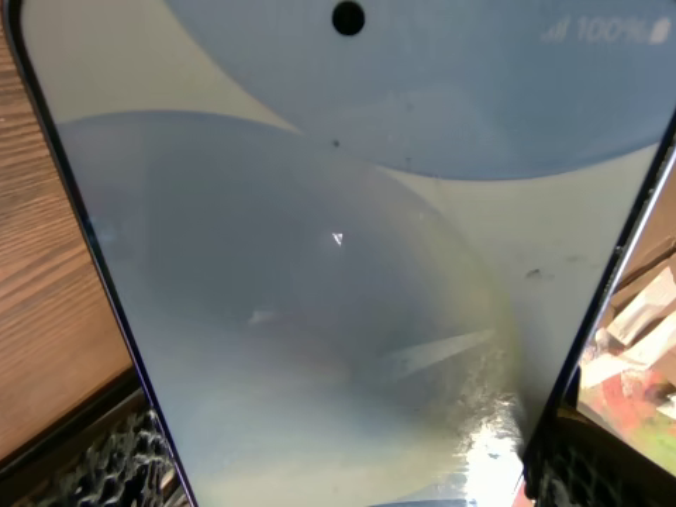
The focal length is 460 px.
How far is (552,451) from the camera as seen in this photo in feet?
0.260

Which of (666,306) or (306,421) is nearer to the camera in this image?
(306,421)

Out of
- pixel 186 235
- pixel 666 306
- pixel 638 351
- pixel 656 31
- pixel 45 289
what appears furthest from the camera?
pixel 638 351

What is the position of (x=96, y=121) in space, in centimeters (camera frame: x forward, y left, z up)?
(5.7, 3.0, 1.6)

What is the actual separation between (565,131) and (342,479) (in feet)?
0.257

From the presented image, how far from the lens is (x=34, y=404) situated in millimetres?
291

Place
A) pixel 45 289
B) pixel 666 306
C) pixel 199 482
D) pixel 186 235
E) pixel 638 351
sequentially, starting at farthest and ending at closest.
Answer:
pixel 638 351 → pixel 666 306 → pixel 45 289 → pixel 199 482 → pixel 186 235

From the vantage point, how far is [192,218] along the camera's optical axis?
0.064 m

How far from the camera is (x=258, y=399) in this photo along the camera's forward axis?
0.082m

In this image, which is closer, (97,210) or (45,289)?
(97,210)

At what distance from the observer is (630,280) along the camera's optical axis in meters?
0.844

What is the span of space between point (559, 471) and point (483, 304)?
1.39 inches

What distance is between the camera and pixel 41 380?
277 mm

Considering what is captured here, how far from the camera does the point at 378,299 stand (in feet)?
0.228

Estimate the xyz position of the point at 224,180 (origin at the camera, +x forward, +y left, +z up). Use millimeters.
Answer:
(61, 15, 10)

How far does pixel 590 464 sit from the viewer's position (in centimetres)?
6.7

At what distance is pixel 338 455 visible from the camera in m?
0.090

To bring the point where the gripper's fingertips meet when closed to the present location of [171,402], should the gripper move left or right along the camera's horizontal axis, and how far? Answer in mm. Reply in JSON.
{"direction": "left", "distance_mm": 32}

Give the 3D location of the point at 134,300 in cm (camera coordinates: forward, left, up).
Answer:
(7.1, 3.1, -0.7)

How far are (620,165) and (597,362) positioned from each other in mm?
1058

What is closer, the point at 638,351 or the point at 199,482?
the point at 199,482

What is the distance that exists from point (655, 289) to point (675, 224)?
132 mm

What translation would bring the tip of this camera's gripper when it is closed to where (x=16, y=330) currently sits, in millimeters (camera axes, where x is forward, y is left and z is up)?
(126, 155, -3)

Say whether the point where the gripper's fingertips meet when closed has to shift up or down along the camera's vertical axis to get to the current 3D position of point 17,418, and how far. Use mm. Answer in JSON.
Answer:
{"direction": "down", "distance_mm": 69}

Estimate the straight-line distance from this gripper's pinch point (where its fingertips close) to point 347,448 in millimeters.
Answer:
7

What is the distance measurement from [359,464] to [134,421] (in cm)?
4.3

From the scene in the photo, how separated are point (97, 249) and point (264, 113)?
32 millimetres
